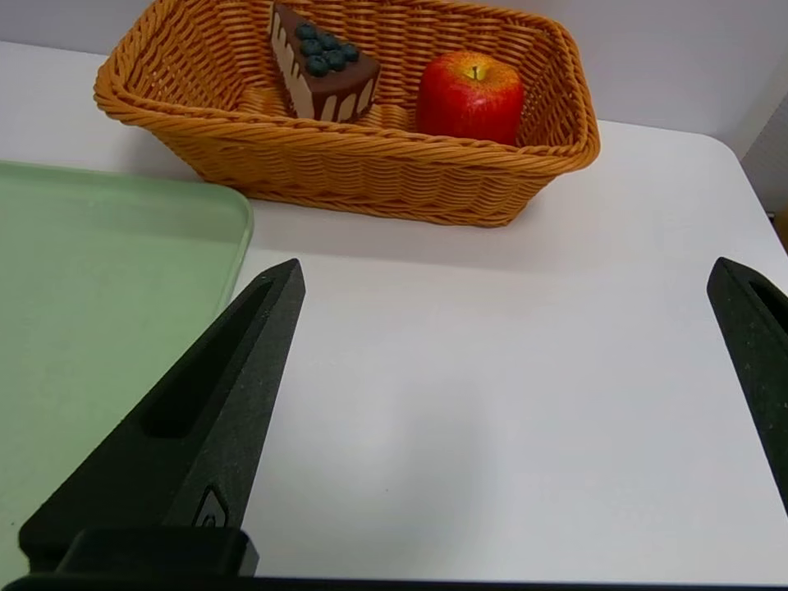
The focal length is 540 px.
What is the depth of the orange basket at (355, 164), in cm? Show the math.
Real size ~ 29.5 cm
Edges: (98, 71), (598, 130)
Apparent size = sqrt((598 - 98)**2 + (130 - 71)**2) = 503 px
Depth = focal length * real size / apparent size = 540 * 29.5 / 503 = 31.7 cm
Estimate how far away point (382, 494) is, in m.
0.260
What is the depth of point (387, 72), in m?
0.444
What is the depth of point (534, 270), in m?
0.376
